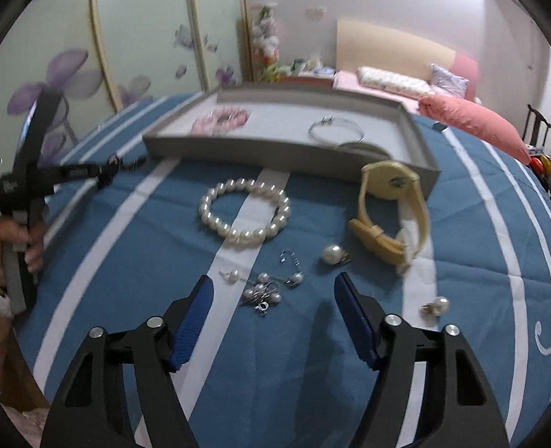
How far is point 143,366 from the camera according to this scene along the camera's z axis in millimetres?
48

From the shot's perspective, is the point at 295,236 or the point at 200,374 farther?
the point at 295,236

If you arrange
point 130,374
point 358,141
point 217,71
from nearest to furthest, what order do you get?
point 130,374, point 358,141, point 217,71

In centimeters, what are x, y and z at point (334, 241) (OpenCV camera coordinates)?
(4.2, 1.2, 15.1)

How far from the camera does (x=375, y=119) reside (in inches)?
11.20

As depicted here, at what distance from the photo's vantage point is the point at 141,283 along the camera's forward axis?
134mm

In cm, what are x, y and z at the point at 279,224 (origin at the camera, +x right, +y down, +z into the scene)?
(0.3, 0.0, 15.7)

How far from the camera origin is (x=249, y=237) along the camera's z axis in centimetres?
15.1

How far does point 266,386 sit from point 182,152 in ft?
0.761

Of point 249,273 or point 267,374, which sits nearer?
point 267,374

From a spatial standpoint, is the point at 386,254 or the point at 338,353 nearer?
the point at 338,353

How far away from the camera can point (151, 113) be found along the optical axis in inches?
15.08

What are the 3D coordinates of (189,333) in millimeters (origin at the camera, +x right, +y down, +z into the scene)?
(-35, 45, 77)

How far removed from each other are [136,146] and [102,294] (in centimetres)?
24.7

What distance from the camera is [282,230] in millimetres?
160

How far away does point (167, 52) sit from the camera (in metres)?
0.891

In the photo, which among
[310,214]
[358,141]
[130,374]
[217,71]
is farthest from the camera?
[217,71]

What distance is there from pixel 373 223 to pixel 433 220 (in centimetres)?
6.4

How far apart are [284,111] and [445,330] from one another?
12.95 inches

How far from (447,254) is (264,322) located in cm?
14.8

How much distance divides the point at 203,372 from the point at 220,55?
1956 mm

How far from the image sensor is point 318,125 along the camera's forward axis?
26.8cm

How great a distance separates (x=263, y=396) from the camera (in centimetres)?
8.9
